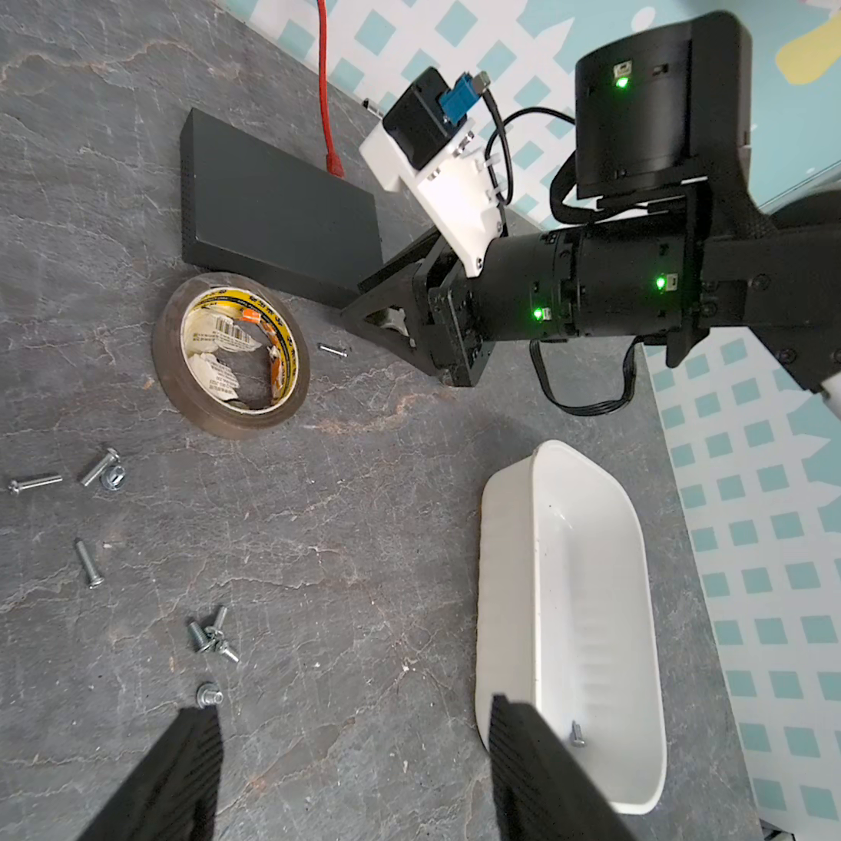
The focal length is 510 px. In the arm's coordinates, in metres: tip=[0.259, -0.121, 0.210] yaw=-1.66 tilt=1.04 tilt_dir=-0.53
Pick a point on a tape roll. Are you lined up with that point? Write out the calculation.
Tape roll: at (230, 296)
Where the gripper would land if lowered vertically: (102, 711)
Error right in the image ≈ 0.033 m
Error up in the image ≈ 0.228 m
Image right, in the arm's axes = (cos(yaw), sin(yaw)) = (cos(-1.66), sin(-1.66)) = (-0.089, -0.996)
Image up, in the arm's axes = (-sin(yaw), cos(yaw)) = (0.996, -0.089)
Move = error right * image right + error up * image up = 0.033 * (-0.089, -0.996) + 0.228 * (0.996, -0.089) = (0.224, -0.053) m
Target = tip + move = (0.259, -0.121) + (0.224, -0.053) = (0.483, -0.174) m
Distance to move = sqrt(0.224^2 + (-0.053)^2) = 0.230 m
Lined up (within 0.02 m)? 0.230 >= 0.02, so no
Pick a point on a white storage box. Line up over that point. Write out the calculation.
White storage box: at (568, 650)
Where the gripper would land if lowered vertically: (102, 711)
Error right in the image ≈ 0.381 m
Error up in the image ≈ 0.039 m
Image right, in the arm's axes = (cos(yaw), sin(yaw)) = (cos(-1.66), sin(-1.66)) = (-0.089, -0.996)
Image up, in the arm's axes = (-sin(yaw), cos(yaw)) = (0.996, -0.089)
Move = error right * image right + error up * image up = 0.381 * (-0.089, -0.996) + 0.039 * (0.996, -0.089) = (0.005, -0.383) m
Target = tip + move = (0.259, -0.121) + (0.005, -0.383) = (0.264, -0.504) m
Distance to move = sqrt(0.005^2 + (-0.383)^2) = 0.383 m
Already lined up (within 0.02 m)? 0.383 >= 0.02, so no
